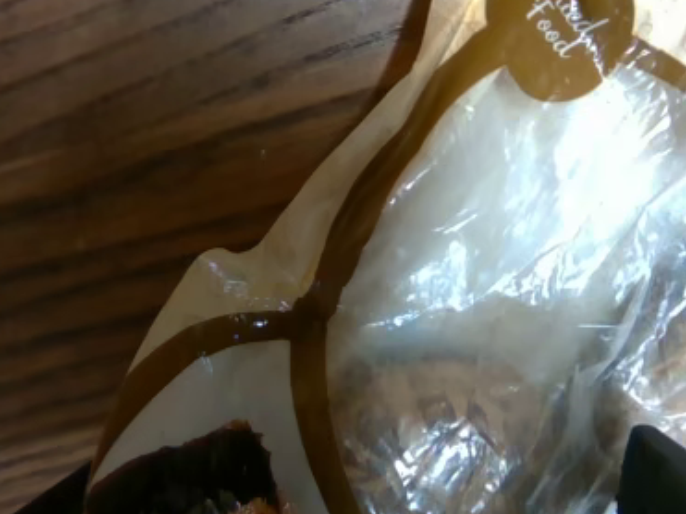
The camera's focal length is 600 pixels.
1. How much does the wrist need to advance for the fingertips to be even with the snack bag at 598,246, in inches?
0.7
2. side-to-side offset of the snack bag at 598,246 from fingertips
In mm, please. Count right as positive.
+36
